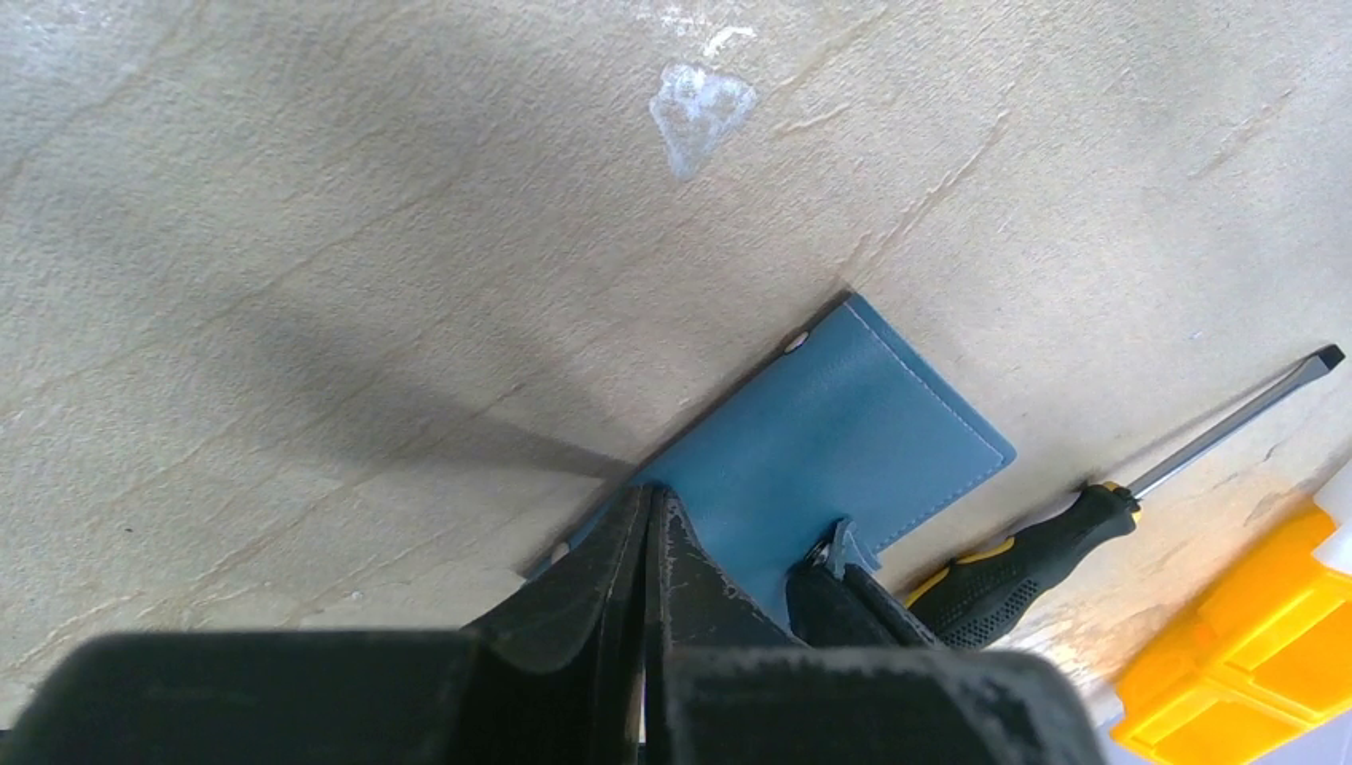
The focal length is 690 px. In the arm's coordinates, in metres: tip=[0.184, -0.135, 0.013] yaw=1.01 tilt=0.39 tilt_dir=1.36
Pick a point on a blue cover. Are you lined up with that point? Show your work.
Blue cover: pixel (847, 437)
Where the gripper would land: (635, 470)
Error right in the picture ≈ 0.047 m
Error up in the picture ≈ 0.007 m
Picture right, in the arm's axes = (cos(yaw), sin(yaw)) = (cos(1.01), sin(1.01)) = (0.532, 0.847)
Picture up, in the arm's axes = (-sin(yaw), cos(yaw)) = (-0.847, 0.532)
Move = error right * picture right + error up * picture up = 0.047 * (0.532, 0.847) + 0.007 * (-0.847, 0.532) = (0.019, 0.044) m
Goal = tip + move = (0.184, -0.135) + (0.019, 0.044) = (0.203, -0.091) m
Length of the move = sqrt(0.019^2 + 0.044^2) = 0.048 m
Lined up (within 0.02 m)? 0.048 >= 0.02, so no
